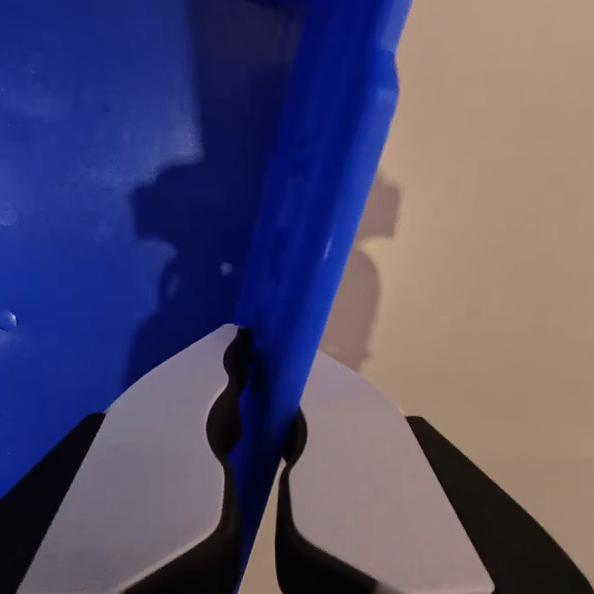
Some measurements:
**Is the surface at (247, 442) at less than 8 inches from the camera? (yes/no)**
Yes.

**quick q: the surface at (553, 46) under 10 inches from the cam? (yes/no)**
Yes.

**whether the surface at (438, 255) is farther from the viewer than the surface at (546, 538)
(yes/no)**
Yes.

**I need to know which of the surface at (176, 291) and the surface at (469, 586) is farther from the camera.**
I'd go with the surface at (176, 291).

